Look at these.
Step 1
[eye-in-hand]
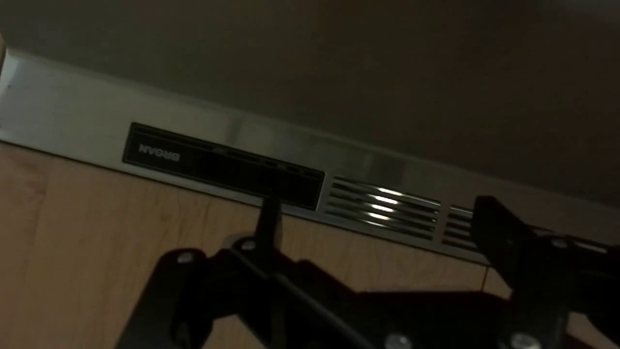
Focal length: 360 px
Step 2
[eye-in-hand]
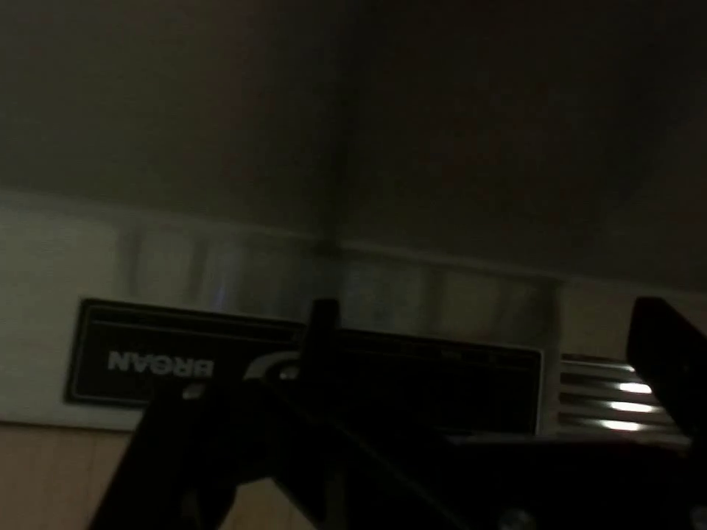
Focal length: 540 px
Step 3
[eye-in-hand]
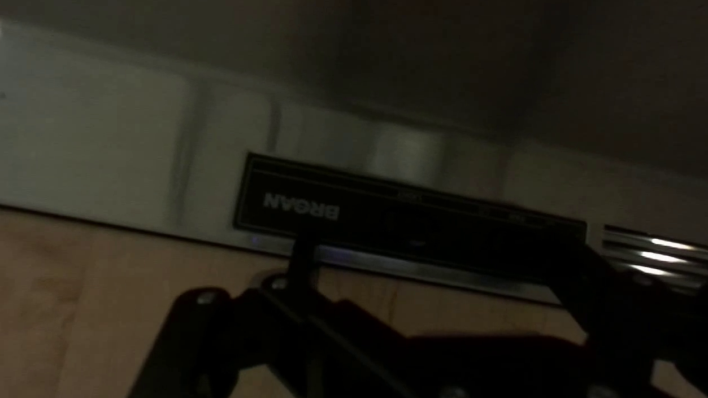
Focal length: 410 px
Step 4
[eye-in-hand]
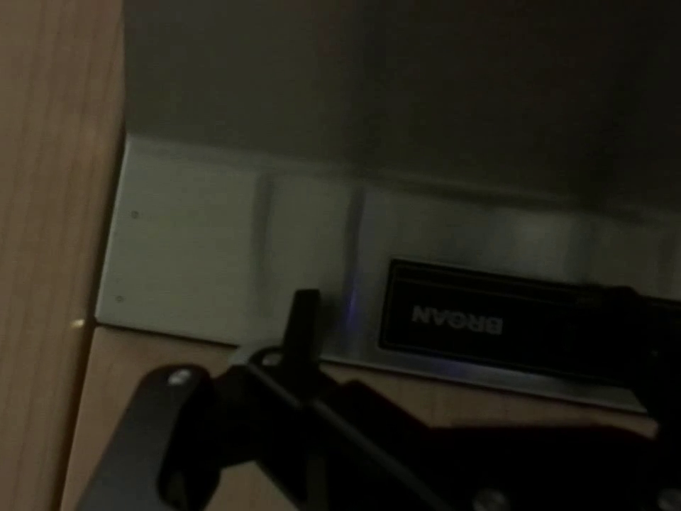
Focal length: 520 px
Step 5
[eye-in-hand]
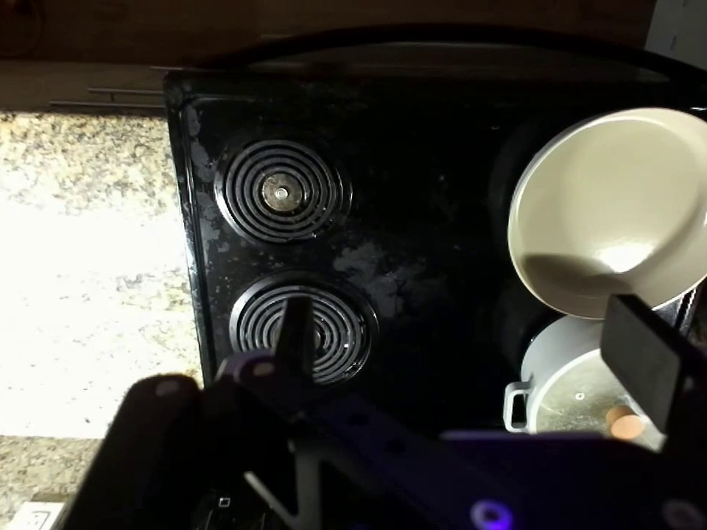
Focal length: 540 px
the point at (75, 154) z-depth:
76.8 cm
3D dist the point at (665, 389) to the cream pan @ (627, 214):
68.7 cm
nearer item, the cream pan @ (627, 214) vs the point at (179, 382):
the point at (179, 382)
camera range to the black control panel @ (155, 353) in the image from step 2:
16.4 cm
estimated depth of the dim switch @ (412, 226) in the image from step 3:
16.7 cm
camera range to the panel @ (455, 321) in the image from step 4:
16.8 cm
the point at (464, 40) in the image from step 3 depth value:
13.2 cm
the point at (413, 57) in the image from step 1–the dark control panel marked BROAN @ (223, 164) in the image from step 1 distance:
15.3 cm
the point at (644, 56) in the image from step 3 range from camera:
12.8 cm
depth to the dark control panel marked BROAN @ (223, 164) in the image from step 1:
25.8 cm
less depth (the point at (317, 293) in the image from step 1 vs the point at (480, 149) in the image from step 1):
the point at (317, 293) in the image from step 1
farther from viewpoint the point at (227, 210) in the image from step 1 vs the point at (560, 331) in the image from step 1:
the point at (227, 210) in the image from step 1
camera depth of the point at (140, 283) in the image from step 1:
26.0 cm
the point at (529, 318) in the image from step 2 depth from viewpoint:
18.0 cm
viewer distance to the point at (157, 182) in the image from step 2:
15.5 cm
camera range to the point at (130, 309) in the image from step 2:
16.4 cm
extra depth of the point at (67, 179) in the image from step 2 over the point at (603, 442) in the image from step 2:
6.2 cm
